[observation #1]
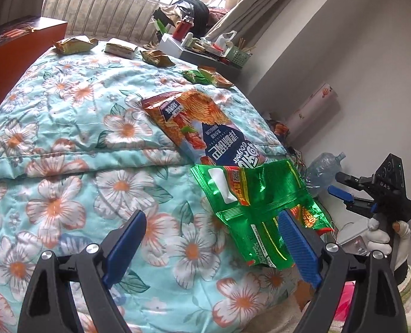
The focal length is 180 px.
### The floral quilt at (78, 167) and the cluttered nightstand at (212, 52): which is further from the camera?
The cluttered nightstand

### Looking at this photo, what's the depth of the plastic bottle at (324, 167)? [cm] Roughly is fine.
131 cm

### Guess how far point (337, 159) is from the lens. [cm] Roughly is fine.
129 cm

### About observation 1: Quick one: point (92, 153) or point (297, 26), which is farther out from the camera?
Point (297, 26)

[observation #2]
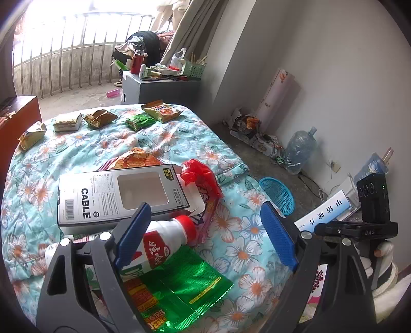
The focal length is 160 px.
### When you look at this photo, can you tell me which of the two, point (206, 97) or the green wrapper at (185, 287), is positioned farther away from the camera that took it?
Point (206, 97)

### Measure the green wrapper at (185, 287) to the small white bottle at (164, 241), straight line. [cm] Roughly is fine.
7 cm

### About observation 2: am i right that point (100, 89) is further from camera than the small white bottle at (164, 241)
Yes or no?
Yes

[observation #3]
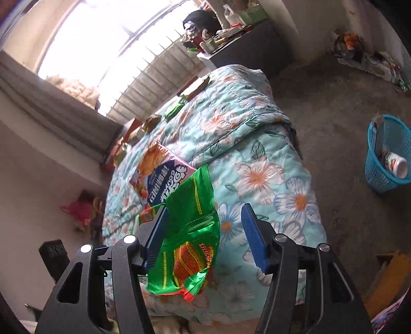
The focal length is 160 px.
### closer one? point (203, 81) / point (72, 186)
Point (203, 81)

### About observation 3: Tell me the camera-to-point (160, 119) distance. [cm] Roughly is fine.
51 cm

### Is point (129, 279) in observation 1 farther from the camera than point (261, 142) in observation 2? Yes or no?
No

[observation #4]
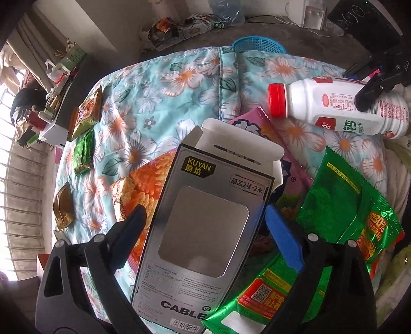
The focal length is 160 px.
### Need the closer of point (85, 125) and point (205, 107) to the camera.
Point (205, 107)

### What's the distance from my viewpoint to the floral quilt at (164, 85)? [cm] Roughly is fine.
20 cm

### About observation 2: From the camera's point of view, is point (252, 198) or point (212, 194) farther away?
Point (252, 198)

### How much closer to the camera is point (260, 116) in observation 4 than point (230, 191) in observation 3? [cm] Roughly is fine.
6 cm

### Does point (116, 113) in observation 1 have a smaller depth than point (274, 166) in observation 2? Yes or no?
Yes

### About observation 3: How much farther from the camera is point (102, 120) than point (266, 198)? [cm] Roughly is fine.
109 cm

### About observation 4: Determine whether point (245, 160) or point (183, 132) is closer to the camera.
Point (245, 160)

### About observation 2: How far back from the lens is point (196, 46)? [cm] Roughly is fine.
121 cm

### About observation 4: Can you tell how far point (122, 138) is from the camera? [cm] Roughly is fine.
20 cm

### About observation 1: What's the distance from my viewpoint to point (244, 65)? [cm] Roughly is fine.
138 cm

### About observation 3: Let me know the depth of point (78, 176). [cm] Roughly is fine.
114 cm

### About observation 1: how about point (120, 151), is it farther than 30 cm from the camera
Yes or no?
No

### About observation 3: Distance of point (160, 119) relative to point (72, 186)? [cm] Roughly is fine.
139 cm

